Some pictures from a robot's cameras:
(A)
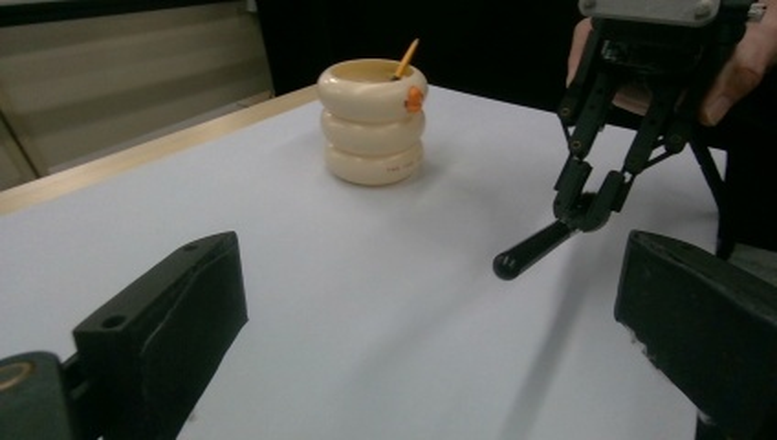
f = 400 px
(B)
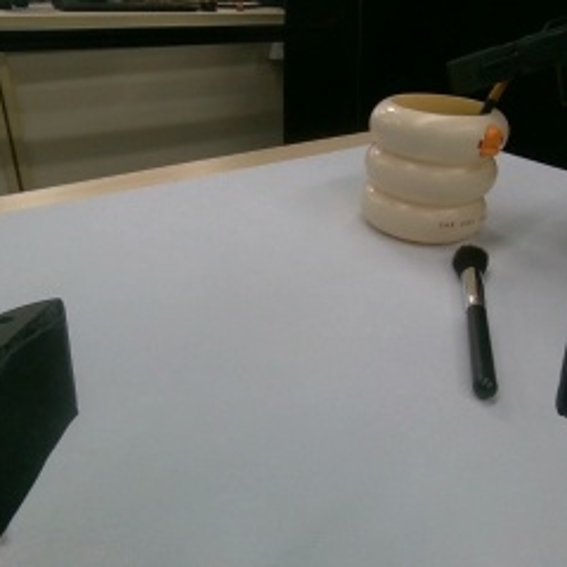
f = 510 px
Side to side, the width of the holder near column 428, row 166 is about 94 mm.
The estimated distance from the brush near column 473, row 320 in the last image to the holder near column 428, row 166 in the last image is 130 mm.
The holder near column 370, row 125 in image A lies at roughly 352 mm from the camera.
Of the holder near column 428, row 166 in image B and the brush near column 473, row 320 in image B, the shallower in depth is the brush.
